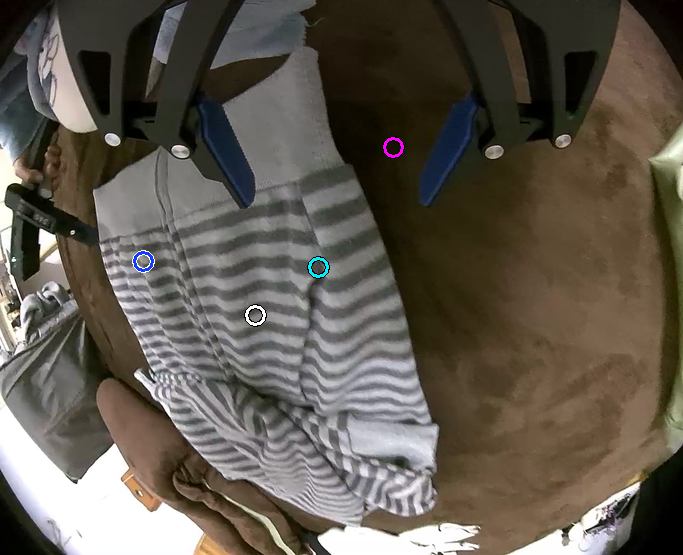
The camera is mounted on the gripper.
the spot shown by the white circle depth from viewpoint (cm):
19
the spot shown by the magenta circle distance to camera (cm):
13
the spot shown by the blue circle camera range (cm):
21
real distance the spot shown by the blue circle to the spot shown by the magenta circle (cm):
26
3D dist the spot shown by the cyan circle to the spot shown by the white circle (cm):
7
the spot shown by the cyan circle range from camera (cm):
15
